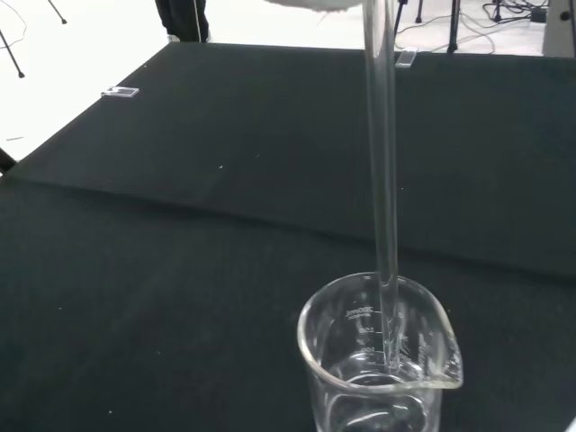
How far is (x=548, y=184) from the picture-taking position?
0.46 metres

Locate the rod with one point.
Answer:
(383, 188)

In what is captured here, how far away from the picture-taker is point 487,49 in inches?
88.97

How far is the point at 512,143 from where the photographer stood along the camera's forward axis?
0.51 meters

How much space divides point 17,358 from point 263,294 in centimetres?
17.5

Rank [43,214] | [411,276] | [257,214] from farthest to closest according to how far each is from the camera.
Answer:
[43,214] → [257,214] → [411,276]

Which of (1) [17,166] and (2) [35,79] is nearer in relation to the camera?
(1) [17,166]

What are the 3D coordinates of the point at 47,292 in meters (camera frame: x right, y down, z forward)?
(-0.189, 0.059, 0.432)

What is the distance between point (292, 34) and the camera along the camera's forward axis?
2.54 m

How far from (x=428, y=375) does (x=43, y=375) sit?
0.837ft

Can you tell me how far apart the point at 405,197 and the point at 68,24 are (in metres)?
3.18

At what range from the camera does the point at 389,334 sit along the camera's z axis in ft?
0.94

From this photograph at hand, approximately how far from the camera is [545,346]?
0.34 m

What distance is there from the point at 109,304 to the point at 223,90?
0.34 meters

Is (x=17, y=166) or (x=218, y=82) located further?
(x=218, y=82)

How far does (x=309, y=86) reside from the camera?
643 millimetres

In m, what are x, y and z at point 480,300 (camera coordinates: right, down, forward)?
(0.129, 0.057, 0.376)

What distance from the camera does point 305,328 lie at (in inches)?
9.95

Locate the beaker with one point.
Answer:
(380,362)
